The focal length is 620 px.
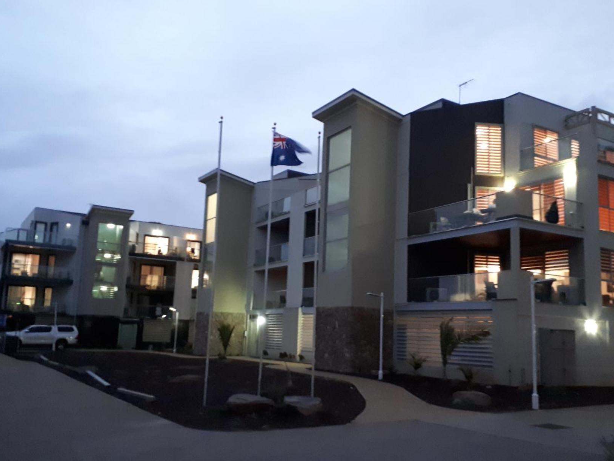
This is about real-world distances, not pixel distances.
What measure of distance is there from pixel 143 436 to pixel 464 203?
52.8 feet

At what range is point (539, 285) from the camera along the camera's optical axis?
21157 millimetres

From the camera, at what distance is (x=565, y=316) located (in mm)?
21525

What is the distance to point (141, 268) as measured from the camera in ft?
178

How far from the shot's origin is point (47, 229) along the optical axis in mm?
51040

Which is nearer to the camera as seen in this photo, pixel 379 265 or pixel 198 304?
pixel 379 265

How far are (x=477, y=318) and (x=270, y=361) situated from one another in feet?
35.7

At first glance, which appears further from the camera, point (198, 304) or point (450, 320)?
point (198, 304)

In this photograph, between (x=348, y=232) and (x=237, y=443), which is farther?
(x=348, y=232)

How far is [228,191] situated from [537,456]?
2847 cm

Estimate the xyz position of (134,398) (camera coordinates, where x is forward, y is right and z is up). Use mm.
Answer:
(15267, -4236, -4138)

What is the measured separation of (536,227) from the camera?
69.5 feet

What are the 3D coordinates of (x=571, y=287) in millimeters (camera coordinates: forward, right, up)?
(21852, 9185, -1975)

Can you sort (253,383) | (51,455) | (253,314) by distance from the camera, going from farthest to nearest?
(253,314), (253,383), (51,455)

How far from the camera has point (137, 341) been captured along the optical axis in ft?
160

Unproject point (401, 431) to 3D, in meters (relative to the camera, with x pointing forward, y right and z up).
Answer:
(11.91, 1.80, -3.83)

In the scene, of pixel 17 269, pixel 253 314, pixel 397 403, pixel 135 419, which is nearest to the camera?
pixel 135 419

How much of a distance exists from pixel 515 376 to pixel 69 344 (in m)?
30.3

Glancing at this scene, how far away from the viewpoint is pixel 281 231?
3579cm

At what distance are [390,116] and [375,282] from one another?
7.06m

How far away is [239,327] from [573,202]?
19928mm

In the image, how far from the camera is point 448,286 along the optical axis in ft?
76.0

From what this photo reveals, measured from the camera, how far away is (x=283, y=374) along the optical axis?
70.7 ft
